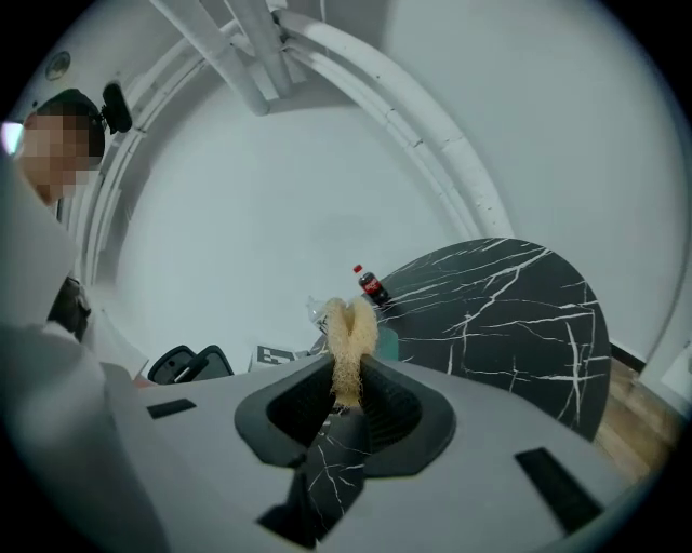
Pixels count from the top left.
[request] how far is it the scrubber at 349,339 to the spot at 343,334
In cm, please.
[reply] approximately 0.6 cm
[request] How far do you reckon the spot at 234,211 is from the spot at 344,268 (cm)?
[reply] approximately 76.0 cm
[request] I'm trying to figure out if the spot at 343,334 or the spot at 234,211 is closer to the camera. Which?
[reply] the spot at 343,334
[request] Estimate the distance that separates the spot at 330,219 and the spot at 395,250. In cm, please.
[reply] approximately 39.9 cm
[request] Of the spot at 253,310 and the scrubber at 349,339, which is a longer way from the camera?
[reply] the spot at 253,310
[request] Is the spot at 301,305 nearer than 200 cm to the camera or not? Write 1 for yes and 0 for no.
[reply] 1
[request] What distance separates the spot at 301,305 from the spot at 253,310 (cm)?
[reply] approximately 33.7 cm
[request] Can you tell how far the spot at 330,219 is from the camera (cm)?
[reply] approximately 86.6 cm
